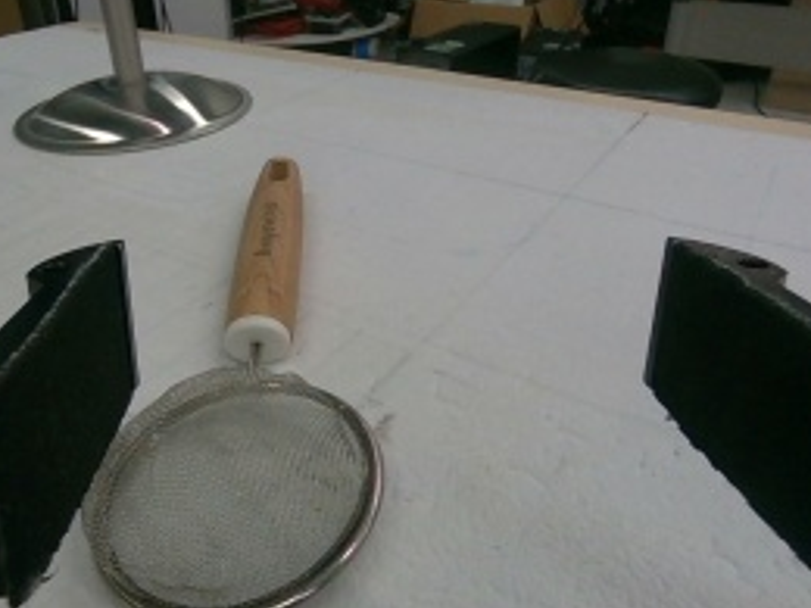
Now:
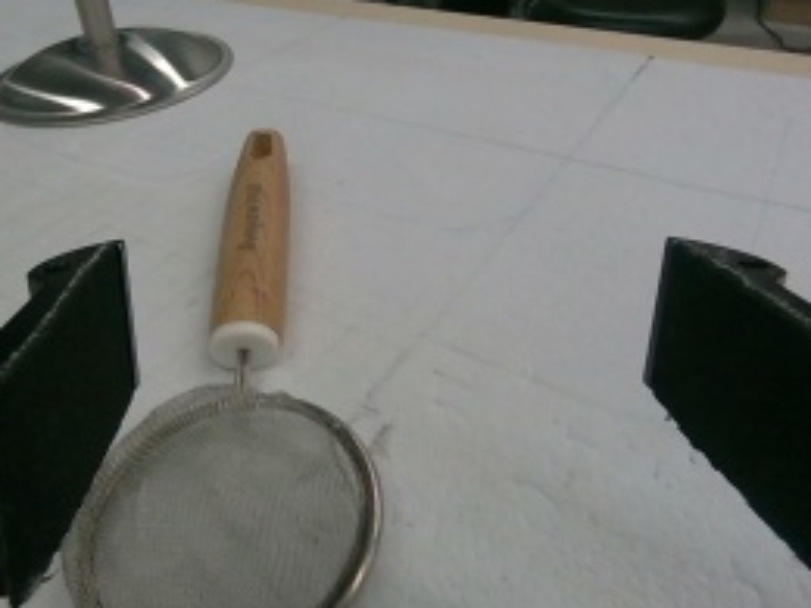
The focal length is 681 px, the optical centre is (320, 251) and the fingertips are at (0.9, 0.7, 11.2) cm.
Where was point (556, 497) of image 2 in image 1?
[547, 480]
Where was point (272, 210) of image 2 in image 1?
[288, 224]
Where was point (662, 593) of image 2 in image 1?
[646, 565]
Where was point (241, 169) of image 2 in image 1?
[258, 190]
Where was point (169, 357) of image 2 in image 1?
[184, 352]
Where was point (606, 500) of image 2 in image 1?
[595, 485]
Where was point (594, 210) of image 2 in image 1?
[589, 240]
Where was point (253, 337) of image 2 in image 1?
[267, 330]
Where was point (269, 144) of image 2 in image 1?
[286, 171]
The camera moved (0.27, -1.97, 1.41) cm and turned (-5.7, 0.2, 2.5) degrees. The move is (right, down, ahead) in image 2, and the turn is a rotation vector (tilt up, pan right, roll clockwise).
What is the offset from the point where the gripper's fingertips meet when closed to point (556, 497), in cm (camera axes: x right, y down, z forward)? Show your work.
Match in image 1: (547, 480)
Lens distortion: small
With the camera's turn undone = (547, 480) rotated by (5.7, -0.2, -2.5) degrees = (546, 397)
Disparity in y = 397 - 497 = -100 px
Pixels from centre = 397 - 251 = 146 px
Depth = (focal length * move down - pixels from centre * move ahead) / disparity = (681 * (-1.97) - 146 * 1.41) / (-100) = (-1341.57 - 205.86) / (-100) = -1547.43 / (-100) = 15.5 cm
Right of the camera = (x - centre x) * depth / focal length = (556 - 320) * 15.5 / 681 = 5.4 cm
Down from the camera = (y - centre y) * depth / focal length = (497 - 251) * 15.5 / 681 = 5.6 cm
From the fingertips = (right, down, depth) - fingertips = (5.4, 5.6, 15.5) - (0.9, 0.7, 11.2) = (4.5, 4.9, 4.3) cm
Would closing now pinch that exact spot? no
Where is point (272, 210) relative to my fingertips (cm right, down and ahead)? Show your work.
Match in image 1: (288, 224)
Lens distortion: small
With the camera's turn undone = (288, 224) rotated by (5.7, -0.2, -2.5) degrees = (283, 157)
Disparity in y = 157 - 210 = -53 px
Pixels from centre = 157 - 251 = -94 px
Depth = (focal length * move down - pixels from centre * move ahead) / disparity = (681 * (-1.97) - (-94) * 1.41) / (-53) = (-1341.57 - (-132.54)) / (-53) = -1209.03 / (-53) = 22.8 cm
Right of the camera = (x - centre x) * depth / focal length = (272 - 320) * 22.8 / 681 = -1.6 cm
Down from the camera = (y - centre y) * depth / focal length = (210 - 251) * 22.8 / 681 = -1.4 cm
From the fingertips = (right, down, depth) - fingertips = (-1.6, -1.4, 22.8) - (0.9, 0.7, 11.2) = (-2.5, -2.1, 11.6) cm
Would closing now pinch that exact spot? no
